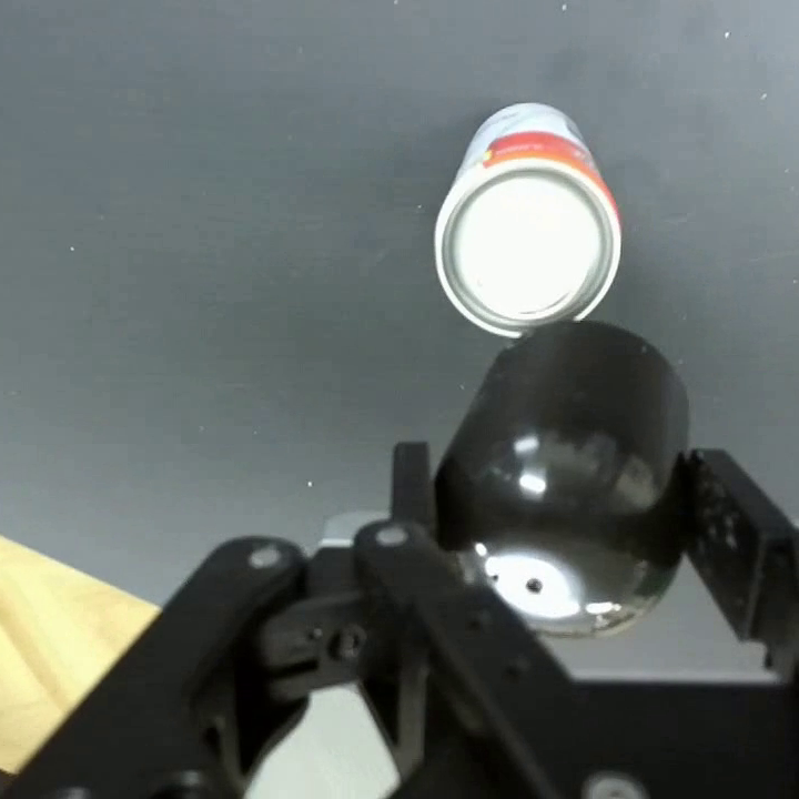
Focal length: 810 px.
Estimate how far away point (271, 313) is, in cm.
40.5
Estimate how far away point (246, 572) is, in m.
0.111
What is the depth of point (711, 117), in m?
0.342
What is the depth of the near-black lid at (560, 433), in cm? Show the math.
Physical size ≈ 6.5 cm
Edges: (552, 636), (566, 321)
Size in the image = √((566 − 552)² + (636 − 321)²) = 315 px
Distance from the camera = focal length × physical size ÷ size in the image = 810 × 6.5 ÷ 315 = 16.7 cm
